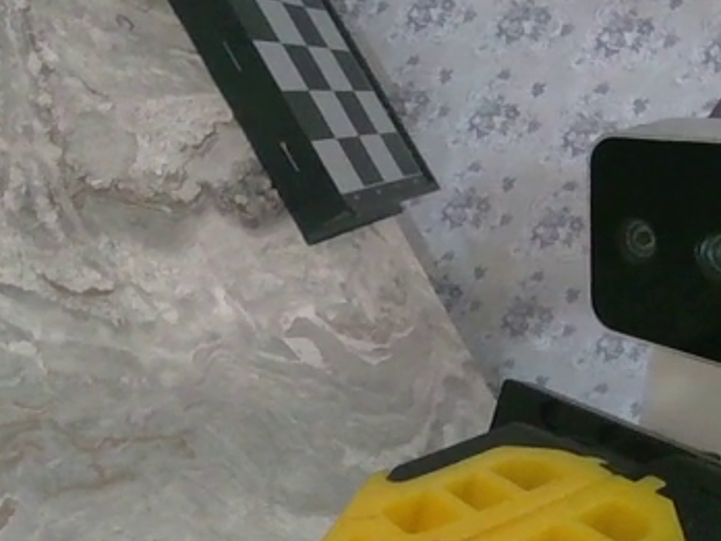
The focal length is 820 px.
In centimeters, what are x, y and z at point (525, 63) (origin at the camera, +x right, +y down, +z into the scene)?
(14.3, -18.1, 71.7)

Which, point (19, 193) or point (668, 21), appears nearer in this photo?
point (19, 193)

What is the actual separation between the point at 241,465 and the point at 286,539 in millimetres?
43

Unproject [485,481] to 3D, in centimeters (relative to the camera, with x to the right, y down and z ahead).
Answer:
(2.1, 3.6, 13.9)

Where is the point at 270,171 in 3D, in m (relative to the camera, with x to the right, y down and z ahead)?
(-0.062, -0.068, 0.556)

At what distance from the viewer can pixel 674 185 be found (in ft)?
0.497

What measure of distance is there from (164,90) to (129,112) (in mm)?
49

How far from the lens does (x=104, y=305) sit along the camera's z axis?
37.3 cm

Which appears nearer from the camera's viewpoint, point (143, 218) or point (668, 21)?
point (143, 218)

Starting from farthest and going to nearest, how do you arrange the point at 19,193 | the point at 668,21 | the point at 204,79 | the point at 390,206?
1. the point at 668,21
2. the point at 390,206
3. the point at 204,79
4. the point at 19,193

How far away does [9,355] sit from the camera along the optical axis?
0.317m

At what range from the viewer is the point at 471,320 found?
767 millimetres

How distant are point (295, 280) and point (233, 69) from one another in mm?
154

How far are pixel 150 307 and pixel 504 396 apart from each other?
0.247 m

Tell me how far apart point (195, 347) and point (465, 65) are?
0.435m

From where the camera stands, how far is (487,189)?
0.744m

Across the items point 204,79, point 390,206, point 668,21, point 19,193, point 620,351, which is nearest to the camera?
point 19,193

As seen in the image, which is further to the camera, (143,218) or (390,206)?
(390,206)

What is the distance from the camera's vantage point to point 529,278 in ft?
2.430

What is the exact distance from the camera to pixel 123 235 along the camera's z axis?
16.06 inches

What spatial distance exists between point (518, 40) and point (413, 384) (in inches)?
12.92

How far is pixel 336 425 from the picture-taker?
47.9 centimetres

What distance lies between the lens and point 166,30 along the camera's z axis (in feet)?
1.784
